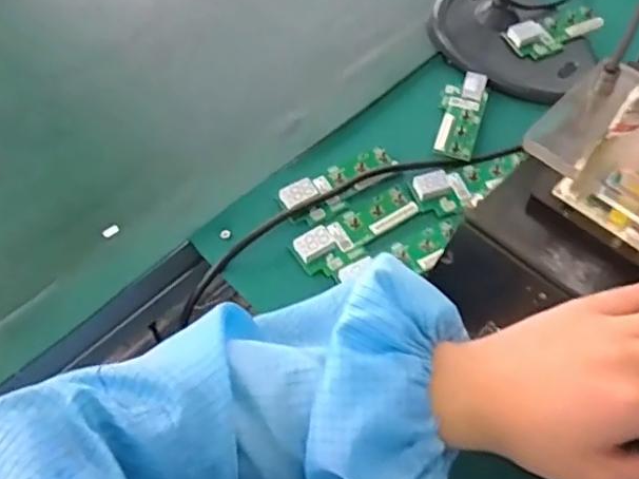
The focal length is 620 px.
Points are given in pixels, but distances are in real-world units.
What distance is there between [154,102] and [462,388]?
1.176 feet

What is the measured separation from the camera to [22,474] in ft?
0.876

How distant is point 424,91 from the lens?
536 mm

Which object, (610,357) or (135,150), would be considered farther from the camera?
(135,150)

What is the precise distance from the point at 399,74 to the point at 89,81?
0.859 ft

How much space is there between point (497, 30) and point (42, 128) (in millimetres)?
401

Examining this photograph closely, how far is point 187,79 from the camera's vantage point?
544 millimetres

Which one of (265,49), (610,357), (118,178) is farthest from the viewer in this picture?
(265,49)

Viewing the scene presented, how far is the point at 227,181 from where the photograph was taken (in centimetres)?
48.3

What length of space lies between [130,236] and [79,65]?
170 millimetres

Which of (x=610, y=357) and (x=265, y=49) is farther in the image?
(x=265, y=49)

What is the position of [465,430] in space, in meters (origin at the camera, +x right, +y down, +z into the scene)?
(0.069, 0.089, 0.289)

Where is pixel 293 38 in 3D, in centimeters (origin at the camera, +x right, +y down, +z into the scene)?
(-2.3, -18.6, 57.2)

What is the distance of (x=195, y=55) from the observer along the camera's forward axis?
0.559 meters

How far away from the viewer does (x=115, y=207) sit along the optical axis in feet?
1.565

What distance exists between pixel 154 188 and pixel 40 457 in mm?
244

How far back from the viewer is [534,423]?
276 millimetres

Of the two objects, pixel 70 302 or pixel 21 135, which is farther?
pixel 21 135

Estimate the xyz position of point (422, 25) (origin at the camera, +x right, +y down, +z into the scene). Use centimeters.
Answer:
(9.7, -20.1, 57.7)

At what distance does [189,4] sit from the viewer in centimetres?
60.4

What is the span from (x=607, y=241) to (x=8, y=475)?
0.320 m

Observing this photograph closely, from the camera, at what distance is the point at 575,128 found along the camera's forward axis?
375 millimetres

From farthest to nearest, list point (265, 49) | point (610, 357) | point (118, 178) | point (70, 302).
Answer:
1. point (265, 49)
2. point (118, 178)
3. point (70, 302)
4. point (610, 357)
